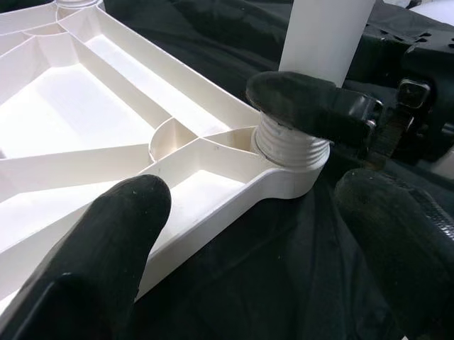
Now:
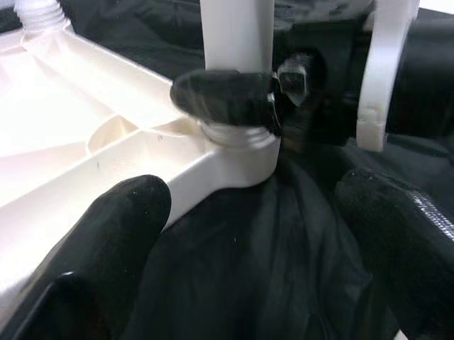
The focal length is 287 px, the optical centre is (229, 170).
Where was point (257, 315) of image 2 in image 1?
[300, 331]
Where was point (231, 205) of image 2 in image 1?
[272, 221]
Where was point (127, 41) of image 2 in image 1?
[159, 27]
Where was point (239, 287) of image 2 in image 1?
[284, 304]
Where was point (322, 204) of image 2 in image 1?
hidden
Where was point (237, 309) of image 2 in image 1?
[283, 325]
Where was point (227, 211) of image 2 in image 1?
[268, 227]
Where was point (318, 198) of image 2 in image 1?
hidden
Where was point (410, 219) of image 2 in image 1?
on the gripper
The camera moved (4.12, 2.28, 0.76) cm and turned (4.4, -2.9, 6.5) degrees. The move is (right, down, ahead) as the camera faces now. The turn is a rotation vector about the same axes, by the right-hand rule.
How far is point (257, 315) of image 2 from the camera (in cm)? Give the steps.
In image 1: (300, 331)
Lens distortion: small
Without the rotation = (300, 331) rotated by (-4.4, 2.9, -6.5) degrees = (340, 354)
Shift in x = 340 - 257 = 83 px
Pixels from centre = 340 - 229 = 111 px
Depth = (focal length · move right - pixels from centre · move ahead) / shift = (287 · 4.12 - 111 · 0.76) / 83 = (1182.44 - 84.36) / 83 = 1098.08 / 83 = 13.2 cm
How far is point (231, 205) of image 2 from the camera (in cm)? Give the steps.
In image 1: (272, 221)
Lens distortion: small
Without the rotation = (272, 221) rotated by (-4.4, 2.9, -6.5) degrees = (295, 238)
Shift in x = 295 - 231 = 64 px
Pixels from centre = 295 - 229 = 66 px
Depth = (focal length · move right - pixels from centre · move ahead) / shift = (287 · 4.12 - 66 · 0.76) / 64 = (1182.44 - 50.16) / 64 = 1132.28 / 64 = 17.7 cm
